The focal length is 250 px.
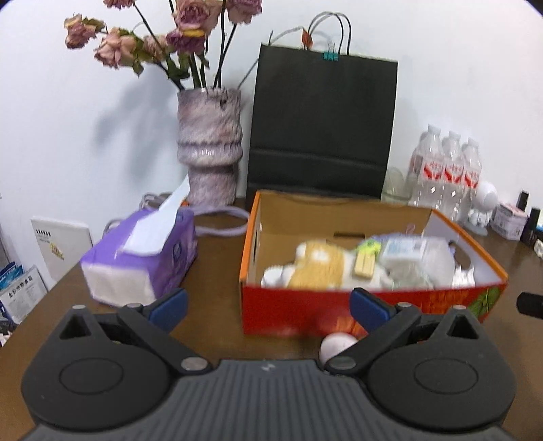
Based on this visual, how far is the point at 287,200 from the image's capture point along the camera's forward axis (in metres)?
0.413

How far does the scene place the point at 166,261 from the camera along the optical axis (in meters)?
0.257

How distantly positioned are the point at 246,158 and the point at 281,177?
0.427 feet

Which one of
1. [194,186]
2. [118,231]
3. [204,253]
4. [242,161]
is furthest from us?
[242,161]

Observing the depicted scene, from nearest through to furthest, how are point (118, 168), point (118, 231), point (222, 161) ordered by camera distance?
point (118, 231)
point (222, 161)
point (118, 168)

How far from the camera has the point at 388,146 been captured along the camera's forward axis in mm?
408

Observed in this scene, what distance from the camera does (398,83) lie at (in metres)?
0.452

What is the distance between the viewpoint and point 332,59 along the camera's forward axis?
1.233 ft

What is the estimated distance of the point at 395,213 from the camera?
415mm

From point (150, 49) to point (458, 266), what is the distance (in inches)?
26.66

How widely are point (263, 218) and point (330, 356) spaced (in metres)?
0.265

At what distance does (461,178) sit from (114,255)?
0.692 metres

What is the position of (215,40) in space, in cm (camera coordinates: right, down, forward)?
(-12.3, -42.6, 45.1)

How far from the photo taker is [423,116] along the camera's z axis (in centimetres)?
47.6

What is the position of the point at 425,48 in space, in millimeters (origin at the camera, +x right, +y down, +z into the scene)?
(367, -421, 397)

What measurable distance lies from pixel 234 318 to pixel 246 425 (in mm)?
235

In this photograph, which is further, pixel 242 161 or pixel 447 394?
pixel 242 161

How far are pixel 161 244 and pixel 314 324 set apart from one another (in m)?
0.162

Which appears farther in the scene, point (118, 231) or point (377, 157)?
point (377, 157)

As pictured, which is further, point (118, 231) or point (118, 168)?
point (118, 168)

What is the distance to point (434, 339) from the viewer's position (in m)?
0.063

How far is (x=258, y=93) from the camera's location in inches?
15.91

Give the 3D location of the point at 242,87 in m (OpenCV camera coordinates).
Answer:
(-0.058, -0.306, 0.491)
